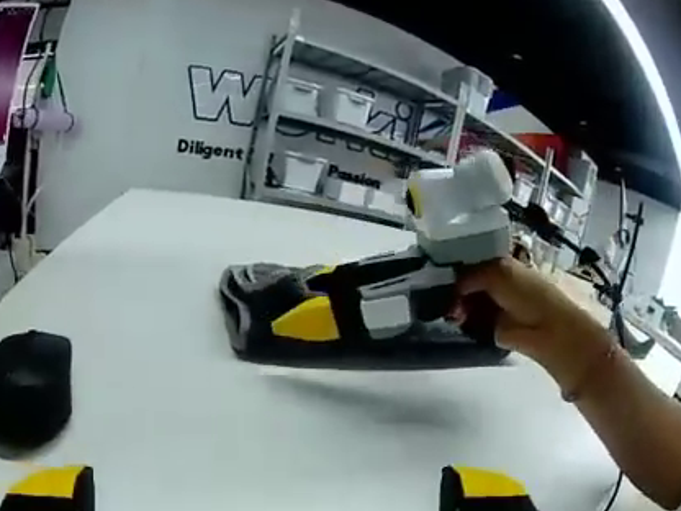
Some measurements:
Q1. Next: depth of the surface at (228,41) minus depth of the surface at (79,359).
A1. 2.125 m.

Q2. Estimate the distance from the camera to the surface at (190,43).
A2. 2.178 m.

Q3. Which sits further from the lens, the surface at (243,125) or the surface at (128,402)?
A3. The surface at (243,125).

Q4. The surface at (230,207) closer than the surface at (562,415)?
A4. No.

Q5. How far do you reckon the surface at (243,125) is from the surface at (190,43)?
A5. 0.843 m.

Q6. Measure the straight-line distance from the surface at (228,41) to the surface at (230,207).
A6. 2.183 m.

